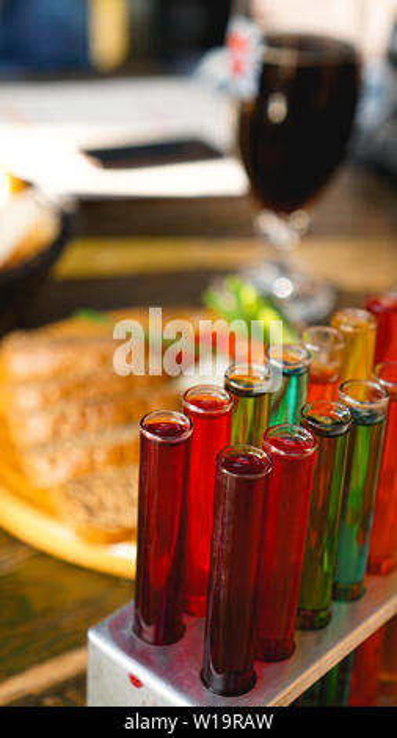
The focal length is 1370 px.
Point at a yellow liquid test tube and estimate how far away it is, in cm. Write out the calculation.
Location: (356, 343)
Edge pixels: (353, 308), (360, 379)
Span in the image = sqrt((360 - 353)^2 + (379 - 308)^2) = 71 px
True span ≈ 3.4 cm
Depth = focal length * true span / span in the image = 1370 * 3.4 / 71 = 65.6 cm
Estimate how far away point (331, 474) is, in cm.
61.4
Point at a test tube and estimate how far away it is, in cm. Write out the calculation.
Location: (234, 569)
Edge pixels: (225, 694), (244, 446)
Span in the image = sqrt((244 - 225)^2 + (694 - 446)^2) = 249 px
True span ≈ 10.7 cm
Depth = focal length * true span / span in the image = 1370 * 10.7 / 249 = 58.9 cm
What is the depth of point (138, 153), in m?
1.189
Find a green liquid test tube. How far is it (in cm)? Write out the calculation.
Location: (324, 509)
Edge pixels: (314, 627), (331, 402)
Span in the image = sqrt((331 - 314)^2 + (627 - 402)^2) = 226 px
True span ≈ 10.2 cm
Depth = focal length * true span / span in the image = 1370 * 10.2 / 226 = 61.8 cm
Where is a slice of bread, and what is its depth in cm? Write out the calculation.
Location: (85, 416)
Edge pixels: (10, 432), (176, 396)
Span in the image = sqrt((176 - 10)^2 + (432 - 396)^2) = 170 px
True span ≈ 10.8 cm
Depth = focal length * true span / span in the image = 1370 * 10.8 / 170 = 87.0 cm
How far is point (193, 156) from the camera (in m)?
1.203
